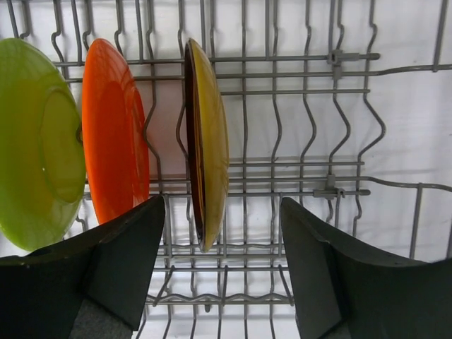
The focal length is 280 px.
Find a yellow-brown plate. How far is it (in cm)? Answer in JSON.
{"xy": [211, 141], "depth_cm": 14.8}
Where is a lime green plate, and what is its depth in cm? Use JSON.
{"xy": [35, 148], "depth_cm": 16.6}
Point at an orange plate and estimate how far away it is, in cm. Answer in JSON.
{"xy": [113, 134], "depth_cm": 15.4}
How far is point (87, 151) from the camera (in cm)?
13.5
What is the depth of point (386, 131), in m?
0.276
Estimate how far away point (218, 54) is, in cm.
26.1
